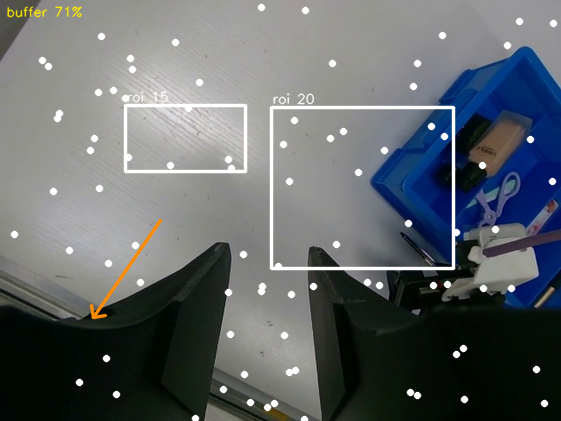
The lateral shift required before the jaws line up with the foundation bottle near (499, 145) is 0.240 m to the right.
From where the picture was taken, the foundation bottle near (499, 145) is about 0.368 m away.
